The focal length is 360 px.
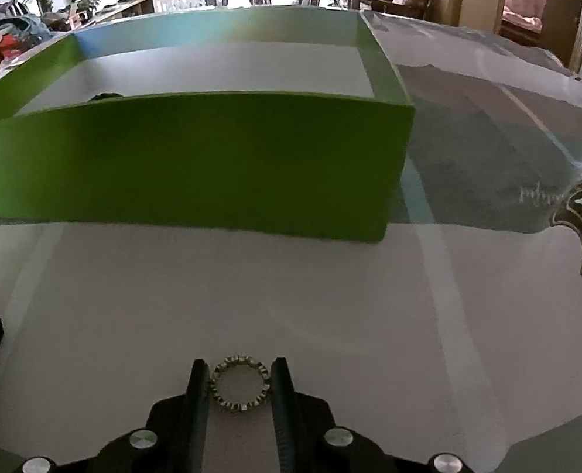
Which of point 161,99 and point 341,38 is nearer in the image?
point 161,99

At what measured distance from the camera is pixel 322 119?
5.13 inches

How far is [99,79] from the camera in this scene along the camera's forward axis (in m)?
0.307

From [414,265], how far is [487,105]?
27.2 cm

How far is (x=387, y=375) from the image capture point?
0.129m

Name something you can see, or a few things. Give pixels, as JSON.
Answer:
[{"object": "beaded silver bracelet", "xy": [239, 409]}]

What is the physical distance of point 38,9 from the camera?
243.0 cm

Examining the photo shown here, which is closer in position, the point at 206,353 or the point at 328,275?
the point at 206,353

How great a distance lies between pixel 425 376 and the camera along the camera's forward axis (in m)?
0.129

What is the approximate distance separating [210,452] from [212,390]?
0.076 ft

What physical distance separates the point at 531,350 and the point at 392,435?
83 mm

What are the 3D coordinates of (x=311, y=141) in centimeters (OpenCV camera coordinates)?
(0.8, -3.7, 13.8)

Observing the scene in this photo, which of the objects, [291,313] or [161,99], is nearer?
[161,99]

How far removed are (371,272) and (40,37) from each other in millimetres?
3242

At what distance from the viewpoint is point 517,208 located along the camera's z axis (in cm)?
20.7

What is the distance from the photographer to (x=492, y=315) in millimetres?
149

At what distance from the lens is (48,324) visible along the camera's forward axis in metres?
0.135

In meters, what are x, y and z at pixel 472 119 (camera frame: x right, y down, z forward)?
(0.171, -0.111, 0.293)
